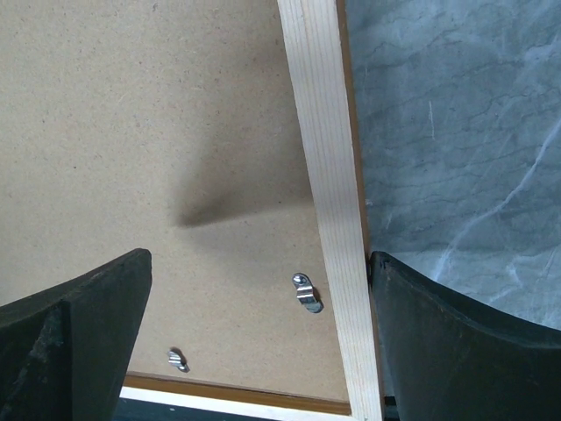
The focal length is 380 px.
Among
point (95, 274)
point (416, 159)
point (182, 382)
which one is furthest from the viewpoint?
point (182, 382)

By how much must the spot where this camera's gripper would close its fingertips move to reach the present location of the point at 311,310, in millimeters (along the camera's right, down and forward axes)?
(23, 27, 23)

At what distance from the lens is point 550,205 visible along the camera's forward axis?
13.1 cm

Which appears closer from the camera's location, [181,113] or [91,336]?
[91,336]

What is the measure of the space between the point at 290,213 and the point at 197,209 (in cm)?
3.9

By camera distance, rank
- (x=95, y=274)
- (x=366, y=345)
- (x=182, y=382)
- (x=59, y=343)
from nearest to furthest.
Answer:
(x=59, y=343) < (x=95, y=274) < (x=366, y=345) < (x=182, y=382)

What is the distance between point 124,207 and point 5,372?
102 mm

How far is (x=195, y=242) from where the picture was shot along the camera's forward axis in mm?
165

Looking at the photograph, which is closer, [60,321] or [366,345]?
[60,321]

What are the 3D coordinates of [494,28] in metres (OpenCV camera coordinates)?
(0.059, -0.051, 0.106)

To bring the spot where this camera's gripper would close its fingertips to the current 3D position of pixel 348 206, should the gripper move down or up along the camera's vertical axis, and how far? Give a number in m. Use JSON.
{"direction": "up", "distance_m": 0.019}

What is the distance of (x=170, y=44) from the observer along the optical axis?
120mm

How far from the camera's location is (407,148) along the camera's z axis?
0.429ft

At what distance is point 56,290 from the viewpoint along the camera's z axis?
0.322 feet

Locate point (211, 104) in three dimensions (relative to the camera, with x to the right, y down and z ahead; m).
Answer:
(-0.023, -0.036, 0.128)

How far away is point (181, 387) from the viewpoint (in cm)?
23.5

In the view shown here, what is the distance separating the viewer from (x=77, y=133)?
14.7cm

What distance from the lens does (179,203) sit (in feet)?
0.510

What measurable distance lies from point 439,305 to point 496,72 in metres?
0.072

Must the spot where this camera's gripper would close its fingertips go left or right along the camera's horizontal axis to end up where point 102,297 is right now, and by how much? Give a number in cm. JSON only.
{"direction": "left", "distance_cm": 4.1}

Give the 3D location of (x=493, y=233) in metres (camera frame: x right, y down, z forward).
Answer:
(0.079, 0.009, 0.142)

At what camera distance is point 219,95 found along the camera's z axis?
0.126 metres

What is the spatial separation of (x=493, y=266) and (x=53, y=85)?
0.181 metres

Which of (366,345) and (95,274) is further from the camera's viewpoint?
(366,345)

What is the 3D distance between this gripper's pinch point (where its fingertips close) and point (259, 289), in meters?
0.030

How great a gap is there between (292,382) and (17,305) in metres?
0.156

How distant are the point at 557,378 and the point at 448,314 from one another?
0.107ft
